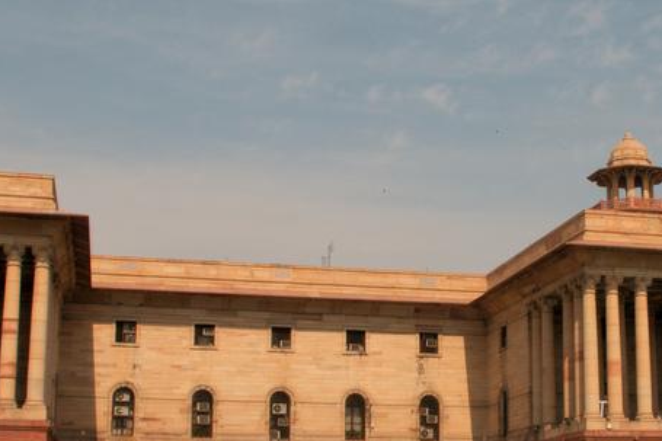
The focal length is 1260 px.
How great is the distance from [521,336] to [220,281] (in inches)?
540

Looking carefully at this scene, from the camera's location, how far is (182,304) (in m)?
57.3

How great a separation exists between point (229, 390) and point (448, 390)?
10.2 metres

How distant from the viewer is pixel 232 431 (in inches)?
2217

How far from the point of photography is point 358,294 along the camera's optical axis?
5806cm

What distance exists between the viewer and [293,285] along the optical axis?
5795cm

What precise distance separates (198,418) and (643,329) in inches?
795

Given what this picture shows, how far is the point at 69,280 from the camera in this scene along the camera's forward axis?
53.7m

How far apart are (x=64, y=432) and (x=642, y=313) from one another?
24.6m

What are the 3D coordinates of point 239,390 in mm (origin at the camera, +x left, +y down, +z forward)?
(4042, 7598, 56811)

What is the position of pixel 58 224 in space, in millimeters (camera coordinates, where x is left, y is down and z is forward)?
(9865, 189, 47506)

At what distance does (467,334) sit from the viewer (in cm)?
5957

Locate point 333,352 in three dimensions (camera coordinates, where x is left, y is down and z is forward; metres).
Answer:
(-0.15, 6.06, 57.91)

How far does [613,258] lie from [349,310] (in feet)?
46.2

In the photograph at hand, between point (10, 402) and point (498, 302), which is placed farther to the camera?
point (498, 302)

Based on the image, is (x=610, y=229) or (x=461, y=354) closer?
(x=610, y=229)

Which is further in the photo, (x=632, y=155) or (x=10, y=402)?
(x=632, y=155)

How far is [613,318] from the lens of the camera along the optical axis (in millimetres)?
48250

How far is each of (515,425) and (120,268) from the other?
1882 centimetres

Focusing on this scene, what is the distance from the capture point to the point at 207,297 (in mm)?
57348

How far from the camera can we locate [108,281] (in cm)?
5661
